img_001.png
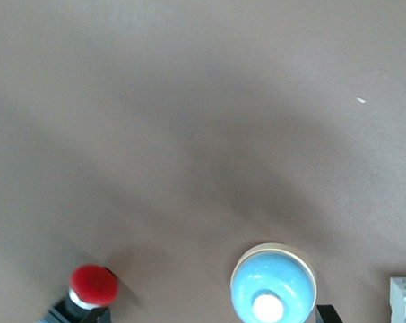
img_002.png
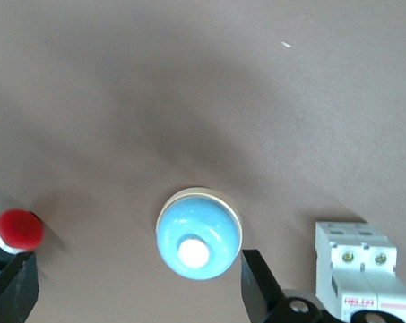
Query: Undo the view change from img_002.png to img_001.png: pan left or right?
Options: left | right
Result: right
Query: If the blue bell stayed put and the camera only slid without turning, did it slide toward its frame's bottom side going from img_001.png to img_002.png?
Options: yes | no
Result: yes
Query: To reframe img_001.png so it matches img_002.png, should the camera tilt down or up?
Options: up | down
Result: down
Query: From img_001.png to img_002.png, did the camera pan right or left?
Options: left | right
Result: right
